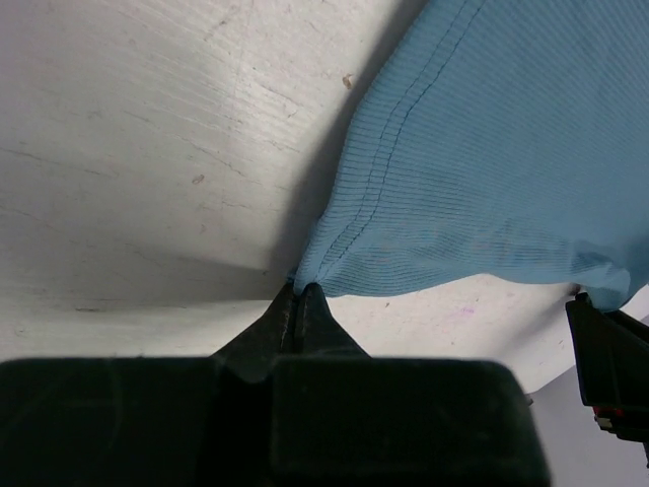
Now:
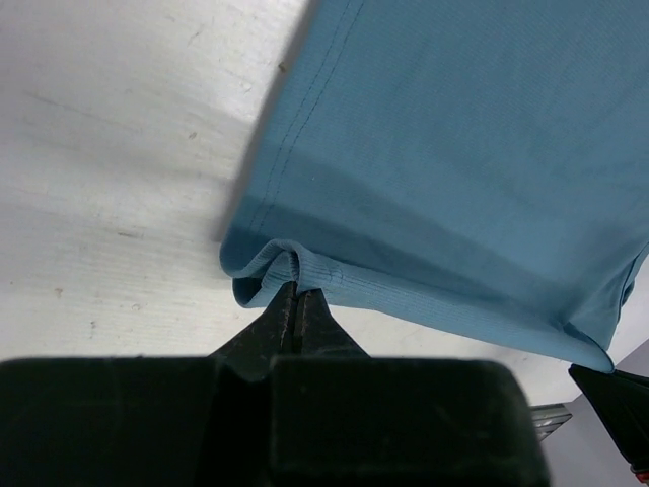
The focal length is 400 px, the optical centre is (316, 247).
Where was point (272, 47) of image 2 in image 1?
[339, 50]
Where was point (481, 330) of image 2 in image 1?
hidden
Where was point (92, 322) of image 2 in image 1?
hidden
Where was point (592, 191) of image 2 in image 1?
[637, 220]
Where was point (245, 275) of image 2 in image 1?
hidden
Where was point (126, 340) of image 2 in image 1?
hidden
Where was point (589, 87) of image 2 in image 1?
out of view
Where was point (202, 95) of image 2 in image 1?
[219, 122]
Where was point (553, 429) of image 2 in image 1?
hidden
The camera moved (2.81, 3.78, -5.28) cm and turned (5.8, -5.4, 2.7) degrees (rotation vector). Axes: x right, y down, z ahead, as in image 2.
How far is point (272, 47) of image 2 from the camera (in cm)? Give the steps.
In image 1: (339, 50)
Lens distortion: small
Without the rotation = (339, 50) rotated by (-5.8, 5.4, -2.7) degrees = (367, 95)
Parallax in x = 367 - 272 = 95 px
Pixels from centre = 367 - 316 = 51 px
Depth = (focal length * move right - pixels from centre * move ahead) / parallax = (400 * 2.81 - 51 * (-5.28)) / 95 = (1124 - (-269.28)) / 95 = 1393.28 / 95 = 14.7 cm
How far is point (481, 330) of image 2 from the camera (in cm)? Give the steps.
In image 1: hidden, so can't triangulate
Estimated depth: about 27.9 cm
